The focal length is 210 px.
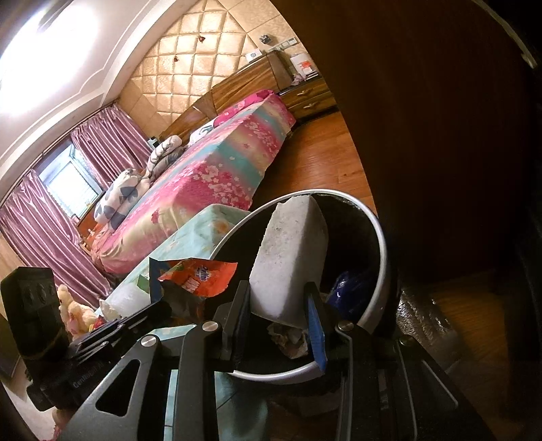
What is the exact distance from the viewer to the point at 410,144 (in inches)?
9.02

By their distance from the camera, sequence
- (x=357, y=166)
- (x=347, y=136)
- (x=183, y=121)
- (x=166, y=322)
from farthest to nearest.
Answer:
(x=183, y=121), (x=347, y=136), (x=357, y=166), (x=166, y=322)

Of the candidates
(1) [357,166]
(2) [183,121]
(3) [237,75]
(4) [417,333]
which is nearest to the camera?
(4) [417,333]

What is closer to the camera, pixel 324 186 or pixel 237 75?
pixel 324 186

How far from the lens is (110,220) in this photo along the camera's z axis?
1.541m

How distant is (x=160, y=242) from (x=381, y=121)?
89.6cm

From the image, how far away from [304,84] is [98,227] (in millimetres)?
2893

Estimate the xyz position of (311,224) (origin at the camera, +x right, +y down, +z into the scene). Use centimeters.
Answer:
(2.1, -0.6, 12.0)

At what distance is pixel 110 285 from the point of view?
200.4 centimetres

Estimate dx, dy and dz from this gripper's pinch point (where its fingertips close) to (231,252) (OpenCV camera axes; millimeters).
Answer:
(-53, -15, 116)

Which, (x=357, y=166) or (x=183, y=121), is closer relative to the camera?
(x=357, y=166)

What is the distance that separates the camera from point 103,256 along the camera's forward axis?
1.439 m

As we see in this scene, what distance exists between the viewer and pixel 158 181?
5.089ft

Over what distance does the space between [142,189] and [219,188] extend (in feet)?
3.971

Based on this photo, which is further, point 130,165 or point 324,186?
point 130,165

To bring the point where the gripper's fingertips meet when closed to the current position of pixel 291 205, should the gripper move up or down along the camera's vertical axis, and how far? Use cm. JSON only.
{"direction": "up", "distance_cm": 5.4}

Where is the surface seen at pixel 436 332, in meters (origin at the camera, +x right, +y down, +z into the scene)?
(0.289, 0.175, 0.267)

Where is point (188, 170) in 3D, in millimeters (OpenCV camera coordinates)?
(-413, -303, 911)

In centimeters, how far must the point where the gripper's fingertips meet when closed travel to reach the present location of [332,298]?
13.5

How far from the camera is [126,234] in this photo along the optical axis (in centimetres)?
102.3

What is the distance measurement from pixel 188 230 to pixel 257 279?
360mm

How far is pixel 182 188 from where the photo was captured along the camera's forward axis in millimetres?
782

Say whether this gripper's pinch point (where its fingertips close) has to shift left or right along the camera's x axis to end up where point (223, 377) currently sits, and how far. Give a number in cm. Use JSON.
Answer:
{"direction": "left", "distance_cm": 4.9}

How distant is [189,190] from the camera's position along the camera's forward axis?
801 mm

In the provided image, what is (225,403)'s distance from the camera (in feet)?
0.445

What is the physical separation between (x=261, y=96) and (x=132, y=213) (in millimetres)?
1547

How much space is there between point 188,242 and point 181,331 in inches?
7.50
